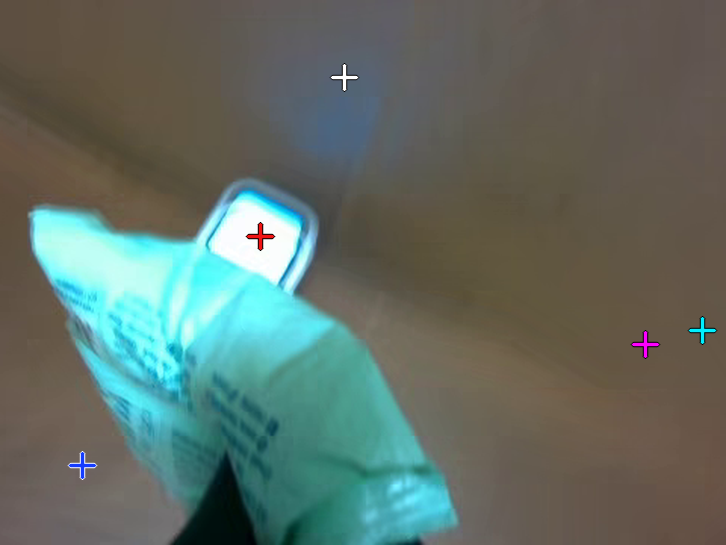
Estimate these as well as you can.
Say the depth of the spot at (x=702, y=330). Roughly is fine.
Roughly 0.45 metres.
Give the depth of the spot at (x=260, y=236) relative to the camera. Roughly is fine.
Roughly 0.39 metres.
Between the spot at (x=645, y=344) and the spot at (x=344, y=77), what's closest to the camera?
The spot at (x=344, y=77).
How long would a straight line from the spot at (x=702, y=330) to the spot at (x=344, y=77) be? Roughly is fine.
Roughly 0.37 metres.
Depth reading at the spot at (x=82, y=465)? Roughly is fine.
Roughly 0.36 metres.
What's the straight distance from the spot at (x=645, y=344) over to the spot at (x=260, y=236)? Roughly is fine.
Roughly 0.38 metres.
